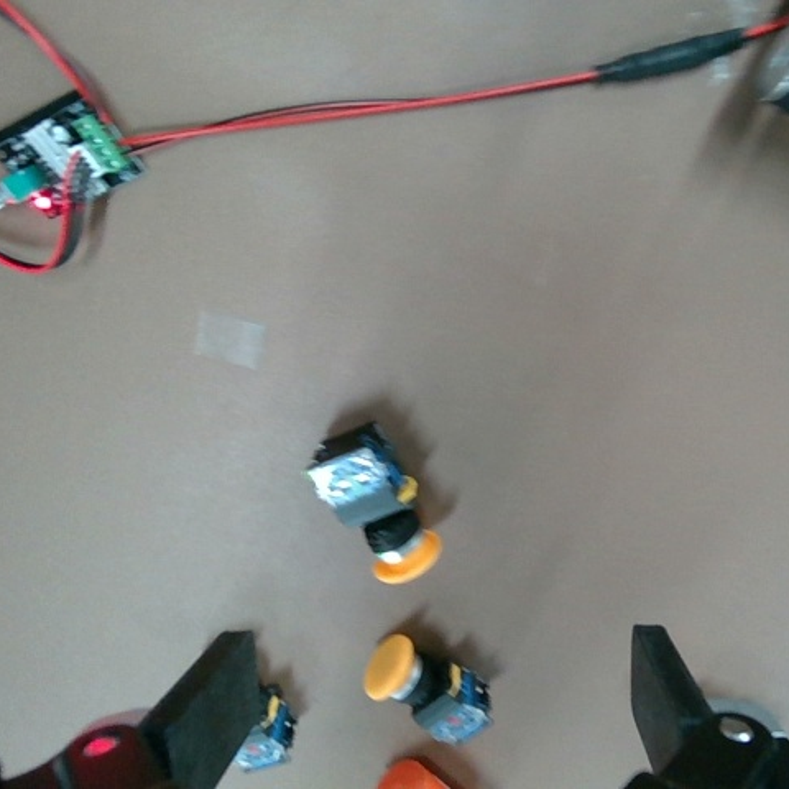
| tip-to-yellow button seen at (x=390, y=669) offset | 4.7 cm left, then 11.1 cm down, then 19.5 cm forward |
